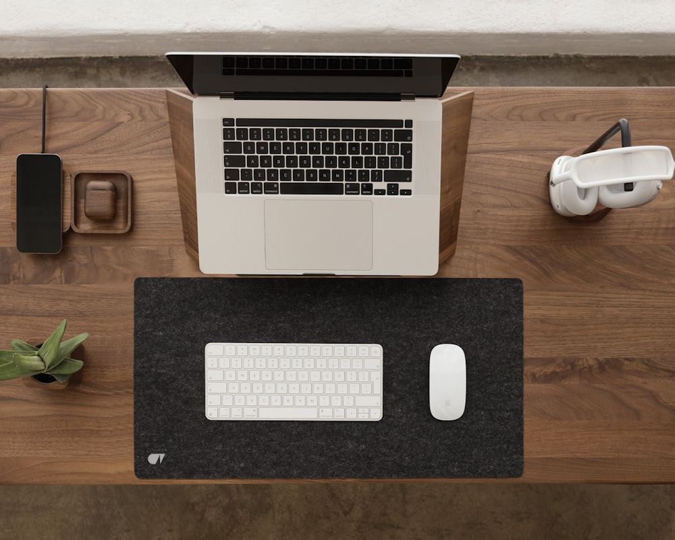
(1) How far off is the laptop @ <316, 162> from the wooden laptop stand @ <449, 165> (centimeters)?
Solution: Approximately 20.5 cm.
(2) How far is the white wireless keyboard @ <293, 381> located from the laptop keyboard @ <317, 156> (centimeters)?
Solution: Approximately 34.1 cm.
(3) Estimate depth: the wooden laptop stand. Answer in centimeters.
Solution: Approximately 97.9 cm.
